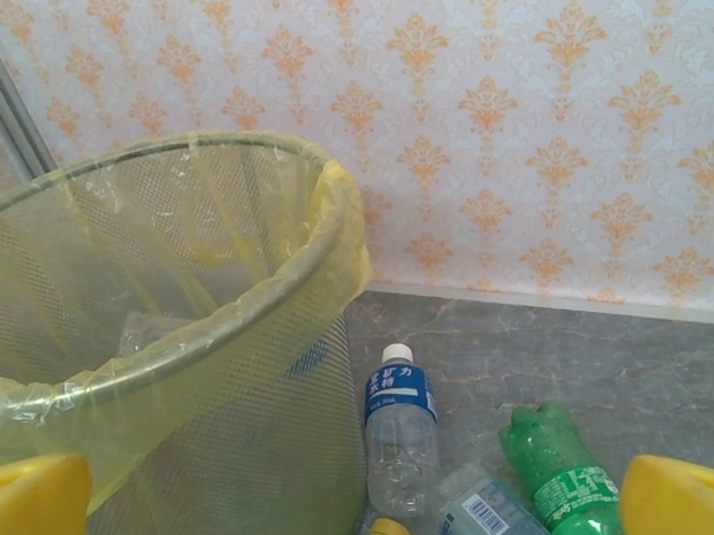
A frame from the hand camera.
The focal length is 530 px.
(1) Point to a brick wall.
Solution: I can't find the brick wall in this picture.
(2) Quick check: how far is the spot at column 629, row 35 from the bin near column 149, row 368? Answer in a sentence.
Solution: It's about 48.2 centimeters.
